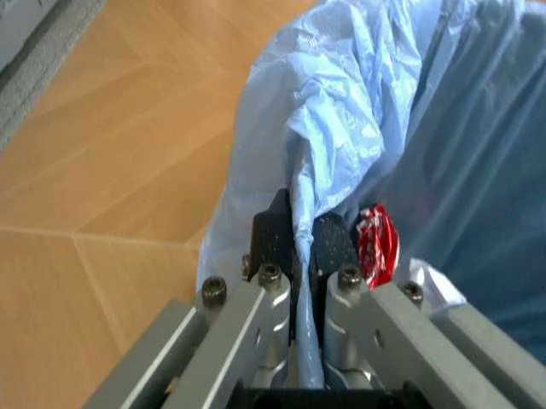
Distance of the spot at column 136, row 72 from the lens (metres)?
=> 0.697 metres
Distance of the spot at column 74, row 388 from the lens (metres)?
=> 0.368 metres
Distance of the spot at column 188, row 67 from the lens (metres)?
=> 0.724 metres
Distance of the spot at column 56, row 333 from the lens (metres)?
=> 0.396 metres
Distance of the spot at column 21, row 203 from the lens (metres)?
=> 0.496 metres
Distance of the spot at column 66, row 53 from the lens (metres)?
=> 0.713 metres
